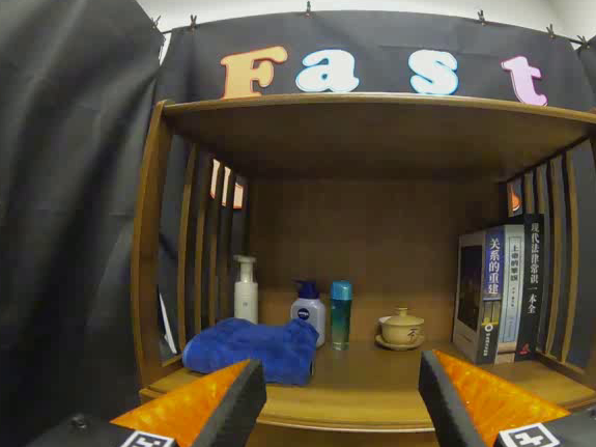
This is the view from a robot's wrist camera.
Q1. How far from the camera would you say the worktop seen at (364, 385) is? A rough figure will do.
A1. Approx. 407 millimeters.

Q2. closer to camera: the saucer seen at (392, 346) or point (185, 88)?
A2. The saucer seen at (392, 346).

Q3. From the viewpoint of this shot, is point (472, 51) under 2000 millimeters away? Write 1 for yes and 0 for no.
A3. 1

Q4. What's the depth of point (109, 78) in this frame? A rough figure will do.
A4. Approx. 954 millimeters.

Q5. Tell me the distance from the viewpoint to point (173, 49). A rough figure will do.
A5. Approx. 1302 millimeters.

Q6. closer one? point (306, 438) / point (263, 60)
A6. Point (306, 438).

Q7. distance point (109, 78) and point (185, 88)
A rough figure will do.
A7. Approx. 429 millimeters.

